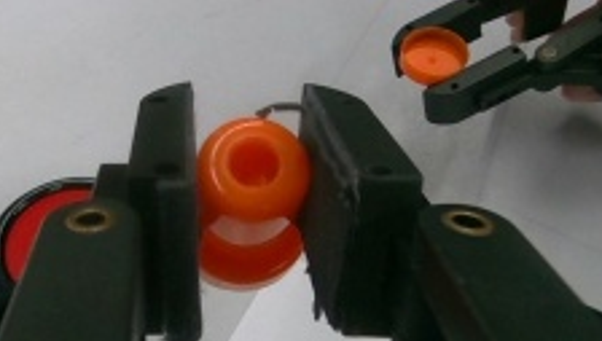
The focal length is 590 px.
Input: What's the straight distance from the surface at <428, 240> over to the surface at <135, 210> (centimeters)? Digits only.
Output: 3.8
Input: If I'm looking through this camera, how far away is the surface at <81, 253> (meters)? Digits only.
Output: 0.064
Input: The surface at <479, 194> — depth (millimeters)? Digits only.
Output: 304
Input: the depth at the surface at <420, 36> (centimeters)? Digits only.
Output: 25.6
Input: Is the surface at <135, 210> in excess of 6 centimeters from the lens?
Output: Yes.
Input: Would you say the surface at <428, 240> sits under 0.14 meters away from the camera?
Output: Yes.
